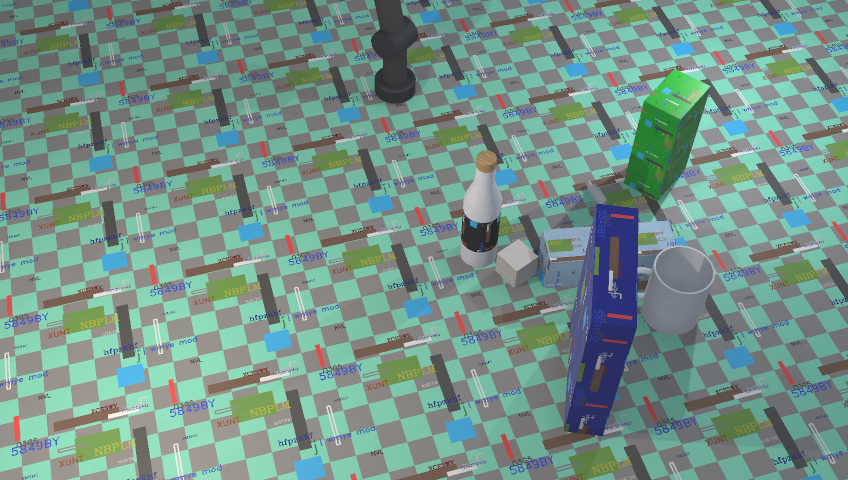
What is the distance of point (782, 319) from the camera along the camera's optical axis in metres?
1.651

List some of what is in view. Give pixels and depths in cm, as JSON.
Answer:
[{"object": "cube", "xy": [516, 263], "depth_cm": 165.4}, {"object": "plug", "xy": [595, 193], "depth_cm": 178.9}]

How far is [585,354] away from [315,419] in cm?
42.4

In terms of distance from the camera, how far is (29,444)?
1.496m

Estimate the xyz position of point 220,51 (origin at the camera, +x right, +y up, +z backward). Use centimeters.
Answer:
(-39.6, 36.7, -202.4)

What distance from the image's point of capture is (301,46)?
2.037 m

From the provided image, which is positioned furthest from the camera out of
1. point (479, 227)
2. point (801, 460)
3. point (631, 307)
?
point (479, 227)

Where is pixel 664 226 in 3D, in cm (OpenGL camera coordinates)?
(38.8, 2.2, -167.7)

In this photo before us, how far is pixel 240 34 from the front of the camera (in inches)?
80.96

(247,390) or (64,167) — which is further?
(64,167)

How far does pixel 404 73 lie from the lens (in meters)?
1.910

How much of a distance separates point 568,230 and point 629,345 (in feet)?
1.231

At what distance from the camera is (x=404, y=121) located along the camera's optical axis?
6.276ft

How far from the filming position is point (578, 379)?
4.611 feet

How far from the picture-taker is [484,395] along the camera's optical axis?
155.7 centimetres

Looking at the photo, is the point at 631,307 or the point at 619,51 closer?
the point at 631,307

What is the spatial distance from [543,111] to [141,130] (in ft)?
2.421

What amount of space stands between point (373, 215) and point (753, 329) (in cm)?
64.6
